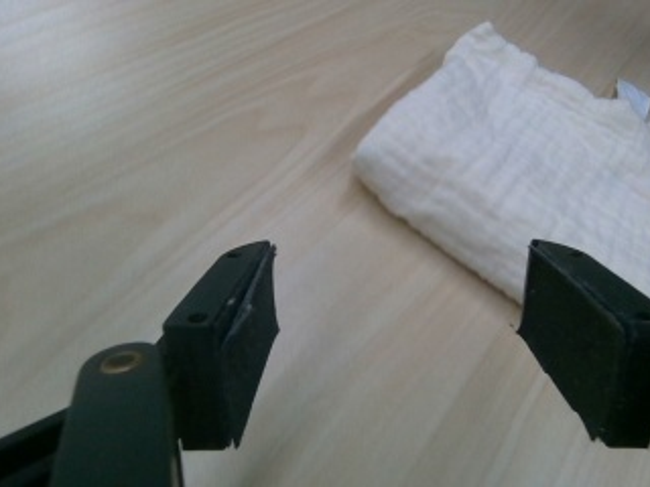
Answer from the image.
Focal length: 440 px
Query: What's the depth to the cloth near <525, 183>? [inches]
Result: About 7.7 inches from the camera.
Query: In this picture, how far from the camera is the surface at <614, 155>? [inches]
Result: I'd say 9.0 inches.
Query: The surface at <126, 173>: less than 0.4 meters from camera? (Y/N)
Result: Y
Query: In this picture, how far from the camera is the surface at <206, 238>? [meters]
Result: 0.182 meters from the camera.
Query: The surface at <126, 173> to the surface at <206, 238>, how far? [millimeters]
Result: roughly 45 millimeters
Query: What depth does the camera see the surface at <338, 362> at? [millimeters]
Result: Depth: 167 millimeters.
